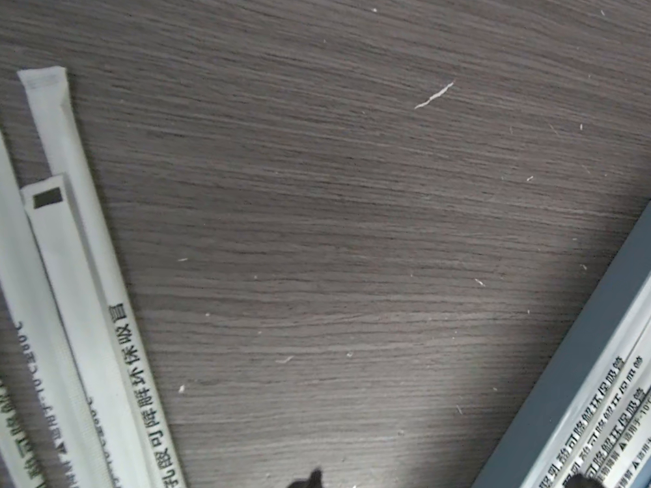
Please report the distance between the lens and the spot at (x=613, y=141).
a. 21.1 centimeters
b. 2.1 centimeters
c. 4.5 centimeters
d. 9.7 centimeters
a.
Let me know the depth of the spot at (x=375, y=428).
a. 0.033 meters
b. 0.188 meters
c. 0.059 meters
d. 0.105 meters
b.
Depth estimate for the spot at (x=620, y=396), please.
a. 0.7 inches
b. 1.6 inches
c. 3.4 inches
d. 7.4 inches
d.
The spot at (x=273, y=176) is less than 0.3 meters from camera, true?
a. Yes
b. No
a.
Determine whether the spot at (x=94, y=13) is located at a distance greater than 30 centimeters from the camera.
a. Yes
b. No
b.
